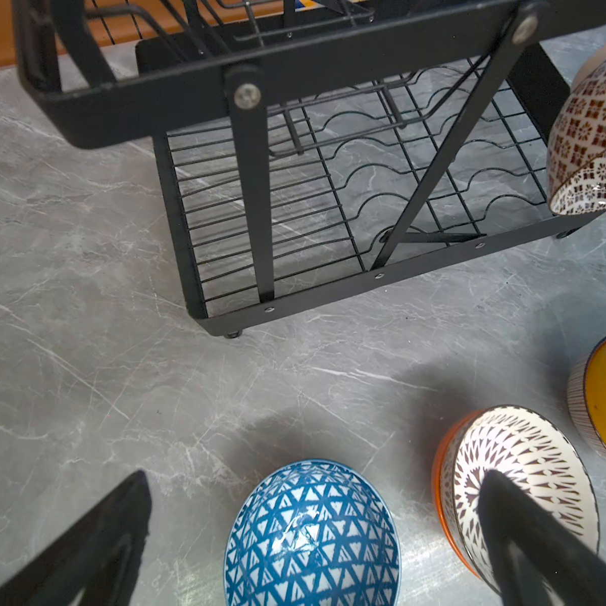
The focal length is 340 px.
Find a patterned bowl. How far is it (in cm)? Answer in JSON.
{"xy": [314, 550], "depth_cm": 26.3}
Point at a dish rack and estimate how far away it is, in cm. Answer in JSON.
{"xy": [398, 196], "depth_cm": 36.5}
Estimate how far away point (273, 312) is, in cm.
28.4
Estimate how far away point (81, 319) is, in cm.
31.3
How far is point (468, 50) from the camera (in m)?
0.118
